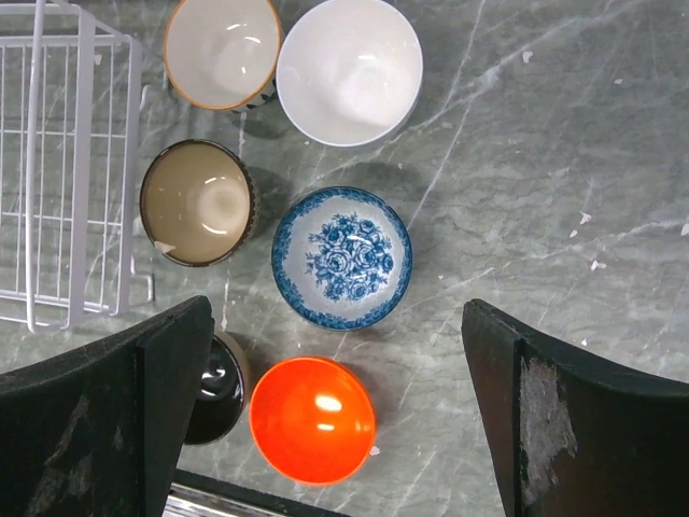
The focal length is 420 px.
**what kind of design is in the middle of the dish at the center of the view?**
it has a cluster of blue flowers that look like roses.

**For the log: distance between point (x=166, y=288) and the blue-and-white bowl near (x=341, y=256)? Answer in a sentence.**
My estimate is 0.199 m.

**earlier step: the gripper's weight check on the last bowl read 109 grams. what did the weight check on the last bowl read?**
it read 109 grams.

**Distance of point (x=47, y=404) from the lens? Tell me briefly.**
0.066 m from the camera.

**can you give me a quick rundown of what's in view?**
several bowls and cups in different colors sit on a gray marbled surface, including white, beige, black, orange and a blue-and-white one. a white wire rack is on the left, and two dark gripper fingers reach in from the bottom corners.

**Give the depth of the blue-and-white bowl near (x=341, y=256) relative to the camera. Answer in a sentence.**
I'd say 0.397 m.

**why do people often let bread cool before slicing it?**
cooling lets the inside set so it doesn't turn gummy or squash when cut.

**I want to know how far point (x=94, y=229) is from the camera. Answer in a sentence.**
It's 0.467 m away.

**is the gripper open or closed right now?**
it's open, with a wide gap between the two fingers.

